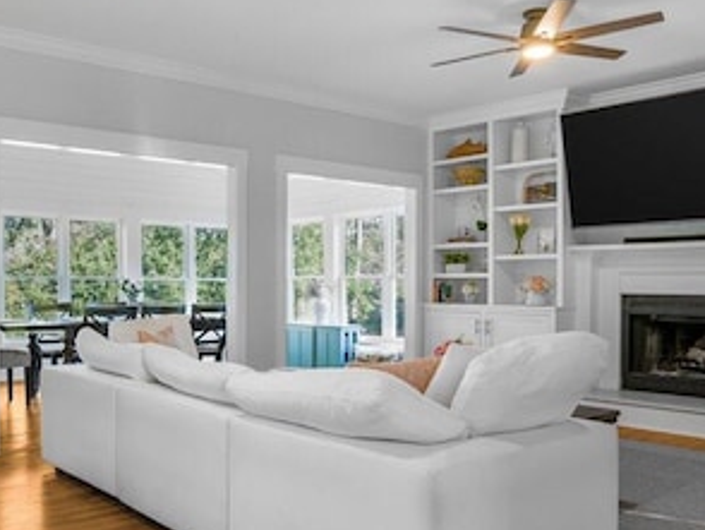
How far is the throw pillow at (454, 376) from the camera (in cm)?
267.2
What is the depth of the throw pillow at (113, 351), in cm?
394.3
